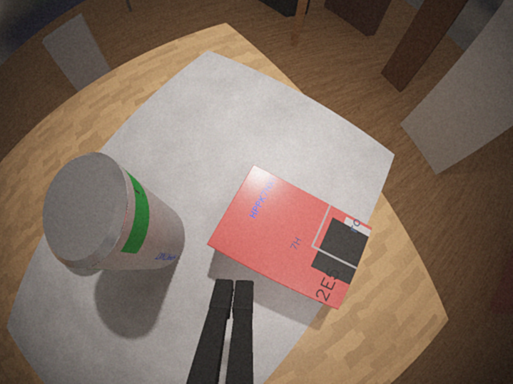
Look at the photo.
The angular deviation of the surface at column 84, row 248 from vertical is 90 degrees.
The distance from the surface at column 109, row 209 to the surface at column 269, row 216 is 11.1 cm.
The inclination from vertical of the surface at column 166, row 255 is 0 degrees.
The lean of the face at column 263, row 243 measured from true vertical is 90 degrees.
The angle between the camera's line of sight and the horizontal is 72 degrees.
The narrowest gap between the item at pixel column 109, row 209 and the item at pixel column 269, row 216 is 3.0 cm.
